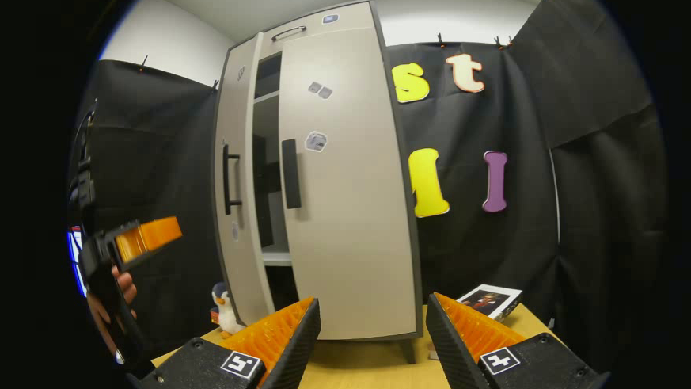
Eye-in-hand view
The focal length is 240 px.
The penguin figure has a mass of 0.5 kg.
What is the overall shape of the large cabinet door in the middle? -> A tall rectangle
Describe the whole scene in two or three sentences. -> A pale cabinet with dark handles stands on a light yellowish surface, with one of its doors slightly open. Dark fabric hangs behind it, with colourful letter shapes on the right side. A gripper with orange fingers reaches in from the bottom, and another orange-tipped device is held by a hand at the left.
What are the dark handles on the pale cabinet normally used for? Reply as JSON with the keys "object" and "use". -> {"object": "cabinet handle", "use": "pulling a door open or closed"}
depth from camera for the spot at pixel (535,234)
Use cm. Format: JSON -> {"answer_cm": 79.5}
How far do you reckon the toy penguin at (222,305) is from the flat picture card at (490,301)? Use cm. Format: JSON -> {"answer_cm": 74.0}
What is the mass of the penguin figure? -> 0.5 kg
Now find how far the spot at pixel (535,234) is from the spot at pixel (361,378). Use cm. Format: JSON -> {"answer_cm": 96.3}
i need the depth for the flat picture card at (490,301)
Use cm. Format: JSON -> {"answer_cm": 45.8}
